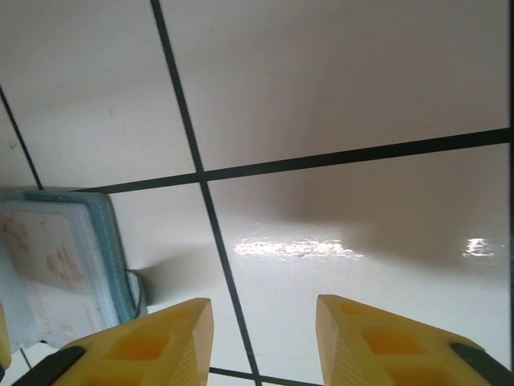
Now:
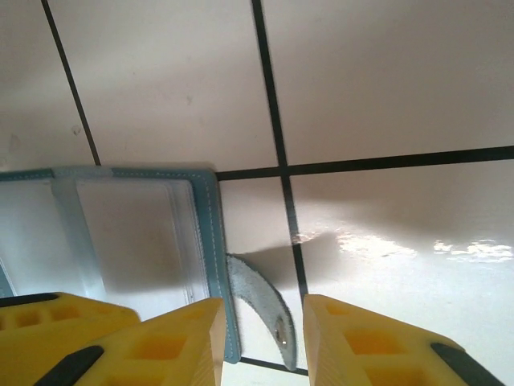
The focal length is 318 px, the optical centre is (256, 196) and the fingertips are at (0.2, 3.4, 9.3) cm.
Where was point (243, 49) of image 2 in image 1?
[152, 60]
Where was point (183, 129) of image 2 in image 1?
[108, 140]
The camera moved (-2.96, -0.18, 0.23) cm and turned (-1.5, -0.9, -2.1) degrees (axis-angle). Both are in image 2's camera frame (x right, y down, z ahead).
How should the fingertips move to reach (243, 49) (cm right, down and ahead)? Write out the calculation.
Same point in image 1: (152, 60)
Lens distortion: small
With the camera's turn undone = (152, 60) rotated by (1.5, 0.9, 2.1) degrees = (162, 47)
Parallax in x = 162 - 243 = -81 px
Pixels from centre = 162 - 256 = -94 px
Depth = (focal length * move right - pixels from centre * move ahead) / parallax = (318 * (-2.96) - (-94) * 0.23) / (-81) = (-941.28 - (-21.62)) / (-81) = -919.66 / (-81) = 11.4 cm
Right of the camera = (x - centre x) * depth / focal length = (243 - 256) * 11.4 / 318 = -0.5 cm
Down from the camera = (y - centre y) * depth / focal length = (49 - 196) * 11.4 / 318 = -5.3 cm
From the fingertips = (right, down, depth) - fingertips = (-0.5, -5.3, 11.4) - (0.2, 3.4, 9.3) = (-0.7, -8.7, 2.1) cm
Would closing now pinch that exact spot? no
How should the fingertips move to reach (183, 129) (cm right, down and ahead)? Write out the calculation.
Same point in image 1: (108, 140)
Lens distortion: small
With the camera's turn undone = (108, 140) rotated by (1.5, 0.9, 2.1) degrees = (116, 127)
Parallax in x = 116 - 183 = -67 px
Pixels from centre = 116 - 256 = -140 px
Depth = (focal length * move right - pixels from centre * move ahead) / parallax = (318 * (-2.96) - (-140) * 0.23) / (-67) = (-941.28 - (-32.2)) / (-67) = -909.08 / (-67) = 13.6 cm
Right of the camera = (x - centre x) * depth / focal length = (183 - 256) * 13.6 / 318 = -3.1 cm
Down from the camera = (y - centre y) * depth / focal length = (129 - 196) * 13.6 / 318 = -2.9 cm
From the fingertips = (right, down, depth) - fingertips = (-3.1, -2.9, 13.6) - (0.2, 3.4, 9.3) = (-3.3, -6.3, 4.3) cm
Would closing now pinch that exact spot? no
